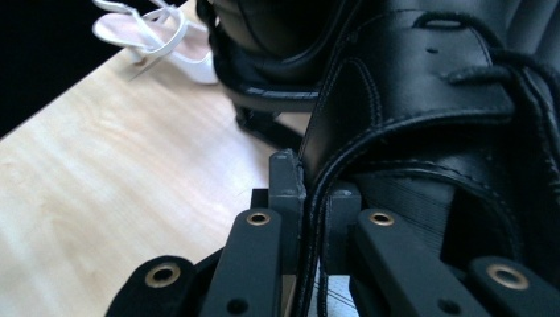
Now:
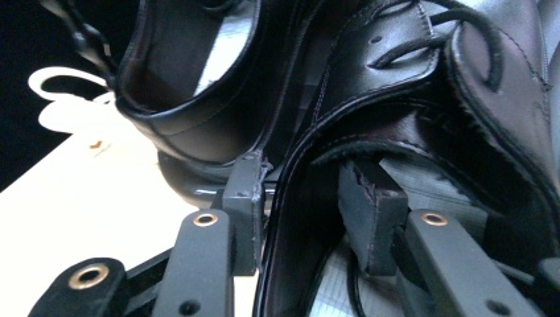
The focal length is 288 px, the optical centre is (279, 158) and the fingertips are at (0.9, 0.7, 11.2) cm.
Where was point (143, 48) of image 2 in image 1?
out of view
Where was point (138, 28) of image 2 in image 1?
out of view
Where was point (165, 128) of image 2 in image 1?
[248, 4]
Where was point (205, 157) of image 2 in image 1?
[271, 48]
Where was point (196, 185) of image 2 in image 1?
[249, 84]
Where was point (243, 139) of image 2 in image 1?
[298, 40]
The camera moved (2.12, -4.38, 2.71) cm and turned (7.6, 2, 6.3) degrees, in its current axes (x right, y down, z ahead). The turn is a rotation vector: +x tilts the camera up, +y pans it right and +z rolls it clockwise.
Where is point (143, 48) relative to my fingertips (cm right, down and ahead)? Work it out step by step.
In image 1: out of view, so can't triangulate
Depth by eye ~ 16.3 cm
Right of the camera = (x - centre x) * depth / focal length = (143 - 279) * 16.3 / 288 = -7.7 cm
Down from the camera = (y - centre y) * depth / focal length = (48 - 158) * 16.3 / 288 = -6.2 cm
Offset = (right, down, depth) - fingertips = (-7.7, -6.2, 16.3) - (0.9, 0.7, 11.2) = (-8.6, -6.9, 5.1) cm
Would closing now pinch that exact spot? no
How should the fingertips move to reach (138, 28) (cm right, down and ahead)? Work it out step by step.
In image 1: out of view, so can't triangulate
Depth by eye ~ 16.3 cm
Right of the camera = (x - centre x) * depth / focal length = (138 - 279) * 16.3 / 288 = -8.0 cm
Down from the camera = (y - centre y) * depth / focal length = (28 - 158) * 16.3 / 288 = -7.4 cm
Offset = (right, down, depth) - fingertips = (-8.0, -7.4, 16.3) - (0.9, 0.7, 11.2) = (-8.9, -8.1, 5.1) cm
Would closing now pinch that exact spot? no
